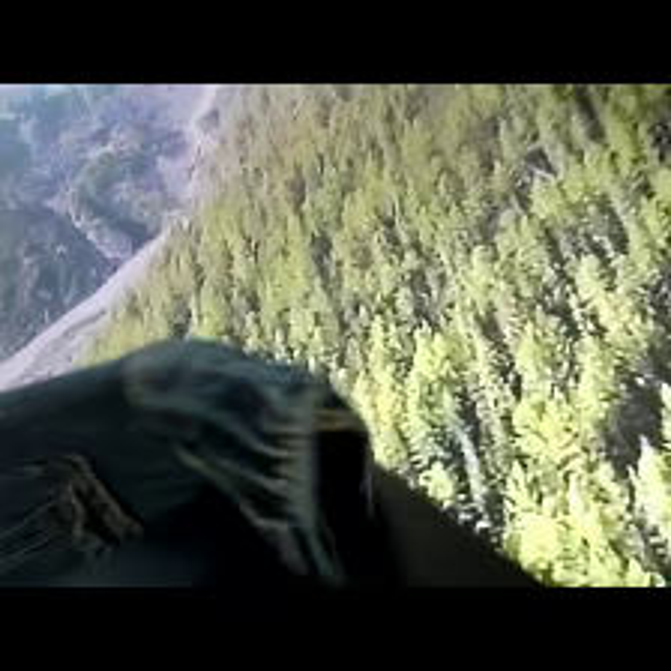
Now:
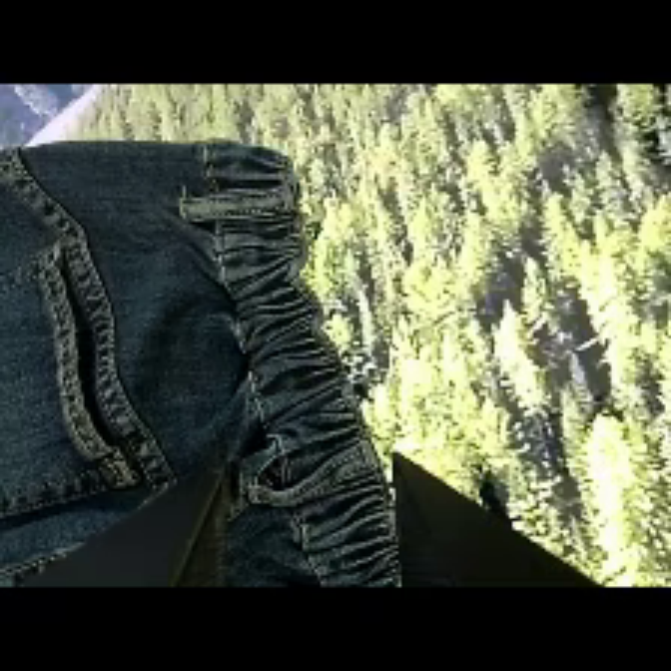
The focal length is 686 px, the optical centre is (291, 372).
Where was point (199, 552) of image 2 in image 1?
on the gripper
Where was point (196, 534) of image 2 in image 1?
on the gripper
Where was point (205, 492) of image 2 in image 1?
on the gripper
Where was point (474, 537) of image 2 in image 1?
on the gripper
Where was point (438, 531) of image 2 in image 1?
on the gripper
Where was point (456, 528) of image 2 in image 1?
on the gripper
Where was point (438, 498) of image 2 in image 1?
on the gripper
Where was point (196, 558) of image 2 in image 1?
on the gripper
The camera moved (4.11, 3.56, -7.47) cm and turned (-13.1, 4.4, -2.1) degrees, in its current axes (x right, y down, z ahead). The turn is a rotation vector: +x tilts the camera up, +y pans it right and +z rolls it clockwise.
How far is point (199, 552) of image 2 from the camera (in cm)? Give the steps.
In image 1: it moves with the camera, so can't triangulate
Depth ≈ 15.6 cm
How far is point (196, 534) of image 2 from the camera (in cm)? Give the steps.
In image 1: it moves with the camera, so can't triangulate
Depth ≈ 15.2 cm
